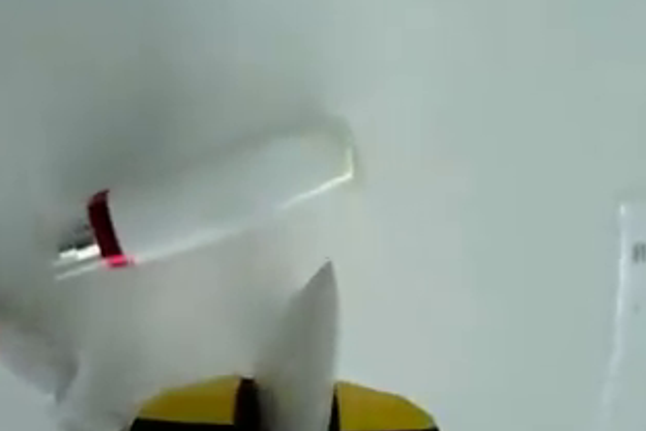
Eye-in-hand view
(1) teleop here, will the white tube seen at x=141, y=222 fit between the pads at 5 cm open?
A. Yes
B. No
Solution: A.
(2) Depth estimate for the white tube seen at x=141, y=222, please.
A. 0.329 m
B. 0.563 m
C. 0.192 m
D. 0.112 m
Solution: C.
